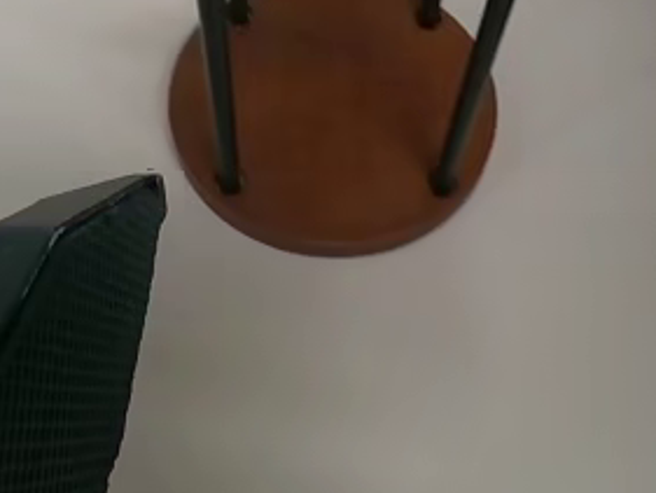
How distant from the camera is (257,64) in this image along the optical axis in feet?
0.973

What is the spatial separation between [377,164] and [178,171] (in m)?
0.061

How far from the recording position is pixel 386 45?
30.1 centimetres

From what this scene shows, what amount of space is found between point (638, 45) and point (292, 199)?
0.448ft

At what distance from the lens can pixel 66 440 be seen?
77 mm

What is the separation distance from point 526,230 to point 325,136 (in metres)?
0.068

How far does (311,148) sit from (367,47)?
42 millimetres

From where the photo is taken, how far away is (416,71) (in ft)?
0.977

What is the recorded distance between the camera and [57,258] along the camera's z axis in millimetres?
75

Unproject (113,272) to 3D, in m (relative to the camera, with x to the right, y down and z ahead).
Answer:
(-0.020, 0.002, 0.088)

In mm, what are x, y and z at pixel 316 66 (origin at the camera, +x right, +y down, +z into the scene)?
(-4, -59, 297)

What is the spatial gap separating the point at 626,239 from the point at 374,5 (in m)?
0.113

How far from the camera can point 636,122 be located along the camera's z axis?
30.1 cm

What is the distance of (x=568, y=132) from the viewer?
297 mm

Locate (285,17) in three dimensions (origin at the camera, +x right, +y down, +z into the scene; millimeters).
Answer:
(-14, -77, 305)

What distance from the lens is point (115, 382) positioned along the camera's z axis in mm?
90

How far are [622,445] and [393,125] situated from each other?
0.116 metres

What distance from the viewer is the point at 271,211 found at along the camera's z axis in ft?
0.905
